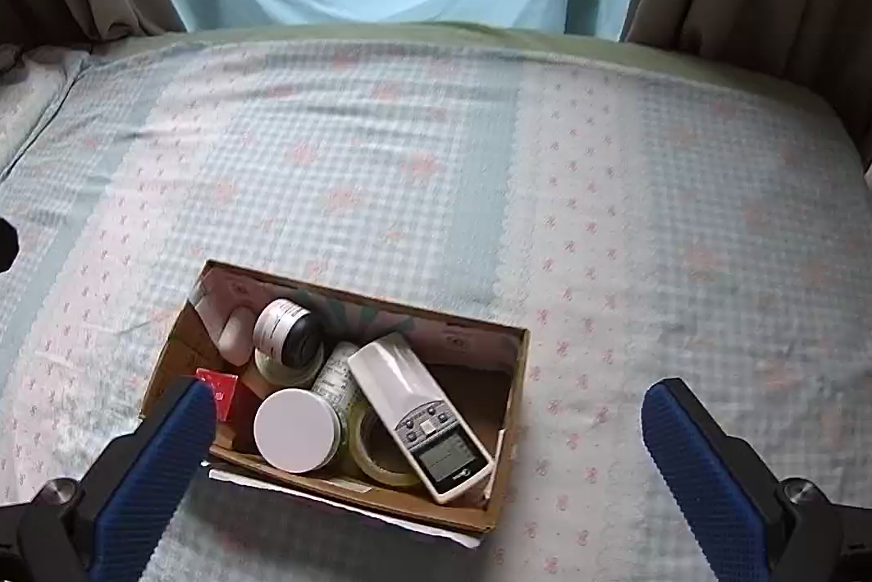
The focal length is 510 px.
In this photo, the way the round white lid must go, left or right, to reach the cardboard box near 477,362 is right.
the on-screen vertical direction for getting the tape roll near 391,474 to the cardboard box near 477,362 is up
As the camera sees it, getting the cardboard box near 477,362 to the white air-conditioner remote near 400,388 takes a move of 6.8 cm to the left, 1.0 cm down and 4.6 cm back.
